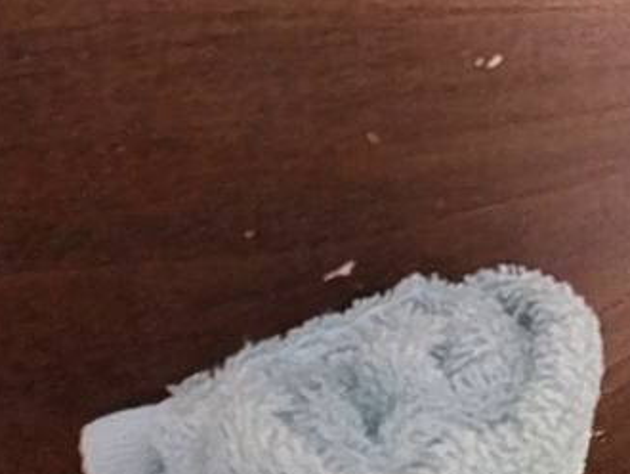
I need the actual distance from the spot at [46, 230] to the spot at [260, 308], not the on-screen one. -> 3.7cm
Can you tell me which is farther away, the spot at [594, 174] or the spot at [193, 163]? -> the spot at [594, 174]
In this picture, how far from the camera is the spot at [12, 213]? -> 8.8cm
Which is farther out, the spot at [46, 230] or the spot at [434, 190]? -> the spot at [434, 190]
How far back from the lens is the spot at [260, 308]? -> 10.7cm
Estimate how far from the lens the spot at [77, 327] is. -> 9.6cm
